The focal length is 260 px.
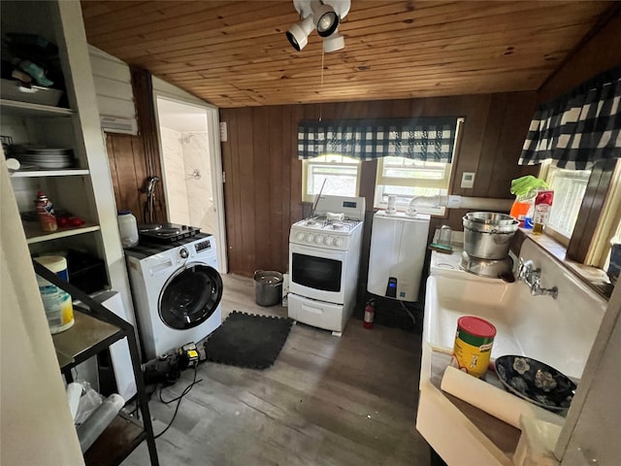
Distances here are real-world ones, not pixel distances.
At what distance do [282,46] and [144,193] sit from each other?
5.81 ft

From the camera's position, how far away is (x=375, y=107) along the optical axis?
2.46 meters

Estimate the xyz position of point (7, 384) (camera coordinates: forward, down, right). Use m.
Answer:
(0.40, 0.23, -0.47)

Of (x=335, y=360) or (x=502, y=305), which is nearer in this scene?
(x=502, y=305)

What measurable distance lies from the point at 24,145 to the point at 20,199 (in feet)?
1.07

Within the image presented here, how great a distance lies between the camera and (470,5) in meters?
1.25

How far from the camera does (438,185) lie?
2.46 metres

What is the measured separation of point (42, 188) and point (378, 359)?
2692 millimetres

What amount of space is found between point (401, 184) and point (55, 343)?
2.58m

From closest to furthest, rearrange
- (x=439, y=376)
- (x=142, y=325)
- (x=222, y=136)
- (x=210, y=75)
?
(x=439, y=376) < (x=142, y=325) < (x=210, y=75) < (x=222, y=136)

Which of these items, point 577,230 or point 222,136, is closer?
point 577,230

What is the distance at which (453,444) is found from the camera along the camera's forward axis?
708 mm

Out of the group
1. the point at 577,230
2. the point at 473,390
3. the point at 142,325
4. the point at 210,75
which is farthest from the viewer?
the point at 210,75

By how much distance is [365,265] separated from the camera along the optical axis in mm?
2803

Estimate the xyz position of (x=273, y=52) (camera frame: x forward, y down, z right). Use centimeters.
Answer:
(181, -125, -26)

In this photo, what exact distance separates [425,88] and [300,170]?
1.39 metres

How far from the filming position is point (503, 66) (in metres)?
1.71

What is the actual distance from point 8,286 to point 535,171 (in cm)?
281

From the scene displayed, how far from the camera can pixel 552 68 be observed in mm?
1658

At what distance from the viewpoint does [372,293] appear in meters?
2.55

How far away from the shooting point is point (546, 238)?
60.5 inches

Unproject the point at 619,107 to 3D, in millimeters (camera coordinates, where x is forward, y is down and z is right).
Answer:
(1008, -486, 1195)

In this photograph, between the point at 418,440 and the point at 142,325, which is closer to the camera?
the point at 418,440
